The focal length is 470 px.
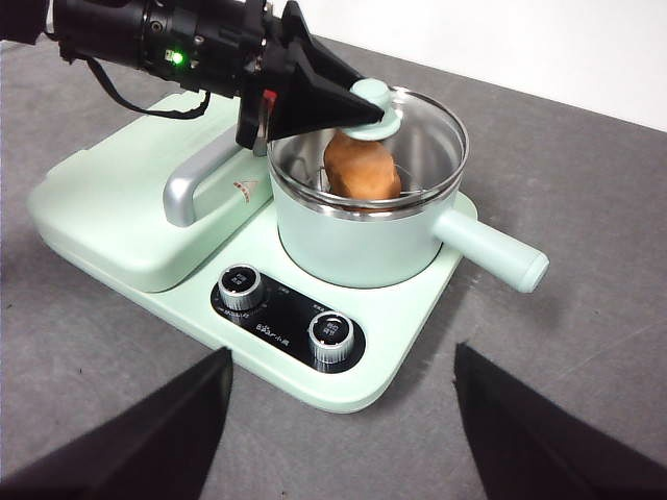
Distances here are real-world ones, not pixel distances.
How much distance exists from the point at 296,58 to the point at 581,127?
496 mm

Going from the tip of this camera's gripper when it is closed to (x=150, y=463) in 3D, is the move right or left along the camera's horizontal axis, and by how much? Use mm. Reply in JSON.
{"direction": "left", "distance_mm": 34}

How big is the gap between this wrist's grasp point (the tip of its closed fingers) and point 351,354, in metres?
0.23

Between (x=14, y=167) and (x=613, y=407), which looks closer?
(x=613, y=407)

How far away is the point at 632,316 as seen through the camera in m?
0.44

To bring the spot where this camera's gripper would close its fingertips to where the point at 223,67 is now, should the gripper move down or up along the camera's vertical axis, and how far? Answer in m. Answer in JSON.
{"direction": "up", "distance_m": 0.144}

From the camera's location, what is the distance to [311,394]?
327 millimetres

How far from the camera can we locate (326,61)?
339 mm

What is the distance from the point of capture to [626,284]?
1.514 feet

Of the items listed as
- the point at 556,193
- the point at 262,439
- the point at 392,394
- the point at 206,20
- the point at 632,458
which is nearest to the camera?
the point at 632,458

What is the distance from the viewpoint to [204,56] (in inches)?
11.55

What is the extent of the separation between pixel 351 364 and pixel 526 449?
26.3 cm

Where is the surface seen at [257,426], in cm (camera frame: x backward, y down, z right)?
(-36.6, 13.8, -6.5)

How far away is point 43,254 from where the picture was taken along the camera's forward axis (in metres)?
0.48

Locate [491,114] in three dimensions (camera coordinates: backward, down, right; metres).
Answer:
(-0.662, -0.189, 0.210)

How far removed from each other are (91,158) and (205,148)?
133mm

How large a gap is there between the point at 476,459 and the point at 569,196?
510mm

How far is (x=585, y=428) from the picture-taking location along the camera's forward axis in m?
0.08

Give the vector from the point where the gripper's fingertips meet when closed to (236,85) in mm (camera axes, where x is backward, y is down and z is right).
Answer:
(-182, -135, -70)

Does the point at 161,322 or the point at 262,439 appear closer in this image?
the point at 262,439

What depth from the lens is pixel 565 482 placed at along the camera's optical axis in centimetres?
7.1

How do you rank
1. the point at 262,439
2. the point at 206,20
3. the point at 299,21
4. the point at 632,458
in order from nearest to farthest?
1. the point at 632,458
2. the point at 206,20
3. the point at 299,21
4. the point at 262,439

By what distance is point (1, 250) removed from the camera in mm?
484

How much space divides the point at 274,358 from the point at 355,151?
0.17m

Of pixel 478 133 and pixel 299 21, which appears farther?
pixel 478 133

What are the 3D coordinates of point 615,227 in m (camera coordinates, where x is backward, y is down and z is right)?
(-0.514, -0.023, 0.297)

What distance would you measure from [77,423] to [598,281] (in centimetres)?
47.8
